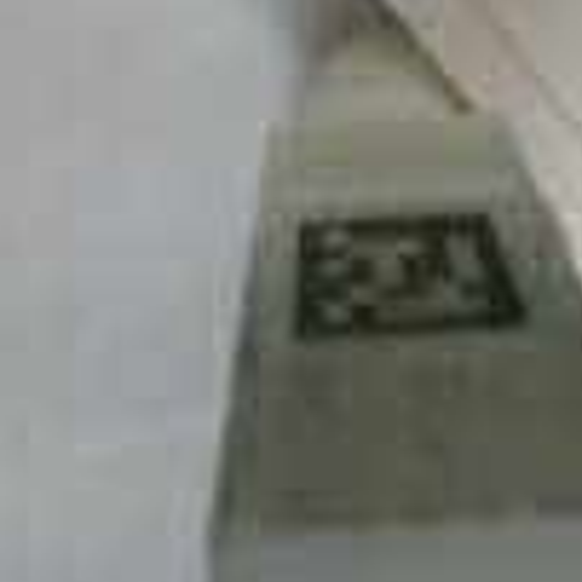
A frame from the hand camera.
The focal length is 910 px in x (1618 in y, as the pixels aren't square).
[INFO] measured depth of the spot at pixel (146, 475): 16 cm
[INFO] range the spot at pixel (60, 394) to the spot at pixel (308, 60): 5 cm
[INFO] closer to camera (the spot at pixel (60, 394) vs the spot at pixel (481, 54)): the spot at pixel (481, 54)
